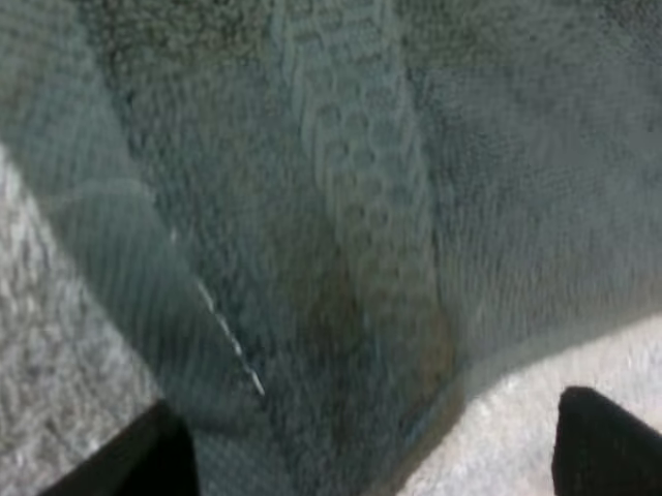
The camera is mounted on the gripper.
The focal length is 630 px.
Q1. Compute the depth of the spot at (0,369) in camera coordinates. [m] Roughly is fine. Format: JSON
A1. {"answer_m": 0.10}

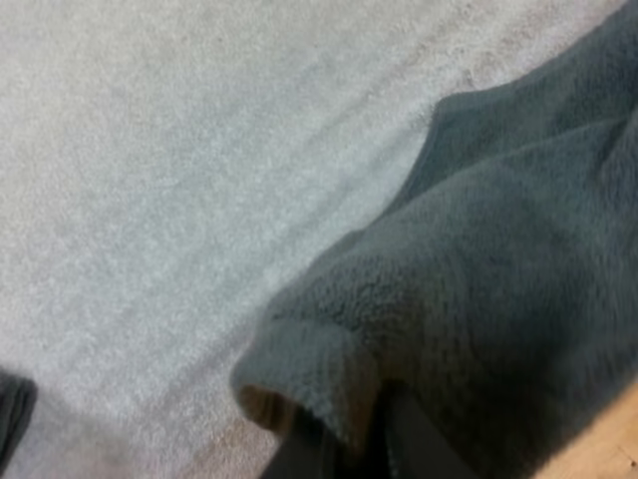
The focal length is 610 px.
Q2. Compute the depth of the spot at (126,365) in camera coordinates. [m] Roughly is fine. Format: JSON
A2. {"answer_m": 0.42}

